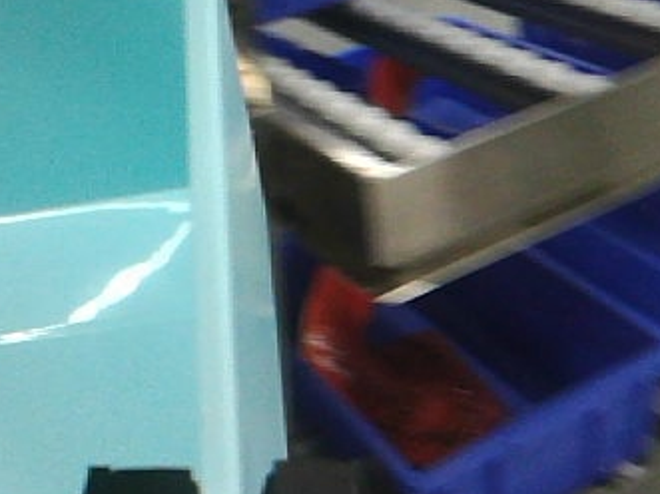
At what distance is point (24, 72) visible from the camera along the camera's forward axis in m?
0.22

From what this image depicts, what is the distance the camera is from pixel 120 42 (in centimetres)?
21.8

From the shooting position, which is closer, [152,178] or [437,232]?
[152,178]

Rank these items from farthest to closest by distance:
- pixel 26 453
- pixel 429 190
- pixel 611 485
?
pixel 611 485 > pixel 429 190 > pixel 26 453

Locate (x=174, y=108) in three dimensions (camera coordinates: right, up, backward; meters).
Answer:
(-0.038, 0.034, -0.244)

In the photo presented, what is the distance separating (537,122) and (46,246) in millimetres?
539

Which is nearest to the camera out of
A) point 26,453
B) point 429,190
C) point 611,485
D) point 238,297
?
point 238,297

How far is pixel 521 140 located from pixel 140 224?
519 mm

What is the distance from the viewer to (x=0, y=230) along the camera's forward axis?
0.780 ft

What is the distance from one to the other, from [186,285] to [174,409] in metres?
0.04

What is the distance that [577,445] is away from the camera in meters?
1.12

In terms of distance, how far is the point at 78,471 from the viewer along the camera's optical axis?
215 mm

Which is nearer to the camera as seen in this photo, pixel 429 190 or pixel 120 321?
pixel 120 321

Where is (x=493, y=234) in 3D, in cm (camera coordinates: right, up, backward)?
(12.0, 0.9, -75.6)

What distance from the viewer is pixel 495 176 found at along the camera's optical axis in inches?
28.65

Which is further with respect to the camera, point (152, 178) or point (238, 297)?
point (152, 178)

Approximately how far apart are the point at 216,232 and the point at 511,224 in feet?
2.16

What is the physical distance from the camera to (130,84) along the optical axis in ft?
0.74

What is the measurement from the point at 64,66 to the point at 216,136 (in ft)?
0.31

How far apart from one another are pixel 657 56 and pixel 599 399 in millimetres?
365

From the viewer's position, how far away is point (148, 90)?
230 millimetres

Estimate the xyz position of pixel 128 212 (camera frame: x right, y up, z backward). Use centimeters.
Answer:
(-4.9, 0.9, -24.0)

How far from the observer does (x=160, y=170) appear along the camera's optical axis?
0.797 feet
